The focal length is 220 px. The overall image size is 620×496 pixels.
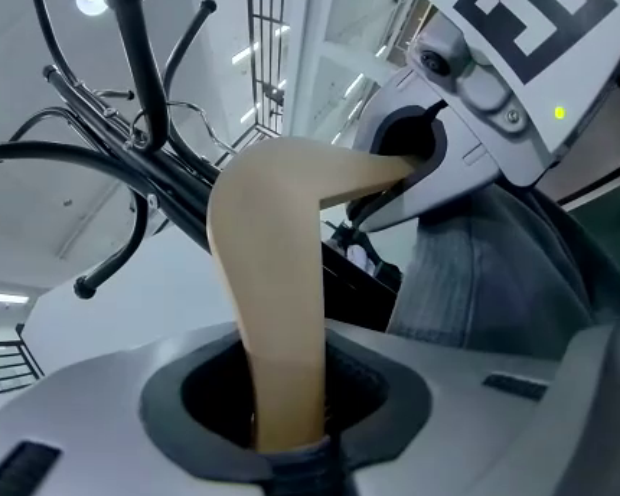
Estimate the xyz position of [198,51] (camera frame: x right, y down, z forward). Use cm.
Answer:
(-246.1, -448.0, 335.0)

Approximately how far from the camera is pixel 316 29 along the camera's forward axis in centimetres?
201.3

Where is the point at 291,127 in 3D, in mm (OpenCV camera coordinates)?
(-337, -2555, 4183)

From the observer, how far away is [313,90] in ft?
10.203

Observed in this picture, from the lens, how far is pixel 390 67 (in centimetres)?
216.2

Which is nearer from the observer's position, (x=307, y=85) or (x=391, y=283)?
(x=391, y=283)

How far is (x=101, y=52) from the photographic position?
187.4 centimetres

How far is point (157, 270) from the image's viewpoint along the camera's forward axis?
2.025m

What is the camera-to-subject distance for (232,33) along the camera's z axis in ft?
12.186

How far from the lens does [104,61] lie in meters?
2.044

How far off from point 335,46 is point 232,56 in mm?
4074

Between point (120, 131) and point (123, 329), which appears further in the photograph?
point (123, 329)

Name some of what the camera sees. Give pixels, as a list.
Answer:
- grey garment (495, 266)

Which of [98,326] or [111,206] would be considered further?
[111,206]

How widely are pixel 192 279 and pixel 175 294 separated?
0.795ft

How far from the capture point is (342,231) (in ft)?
7.464

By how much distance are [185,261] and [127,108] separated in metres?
4.231

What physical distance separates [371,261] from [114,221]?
21.086ft
